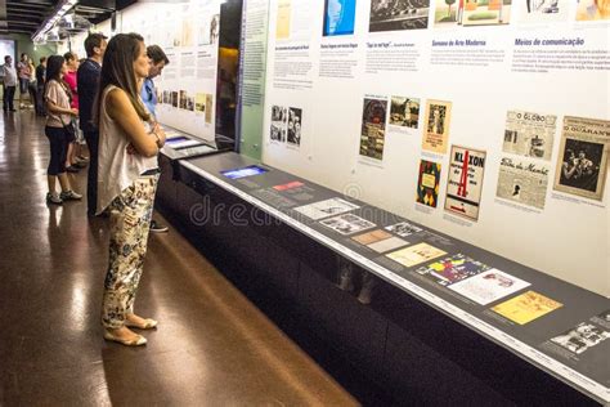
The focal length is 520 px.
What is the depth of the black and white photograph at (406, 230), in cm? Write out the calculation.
Endpoints: (384, 228), (423, 229)
Actual size: about 19.2 cm
Apparent size = sqrt((423 - 384)^2 + (229 - 228)^2) = 39 px
Distance = focal length * actual size / apparent size = 520 * 19.2 / 39 = 256.0 cm
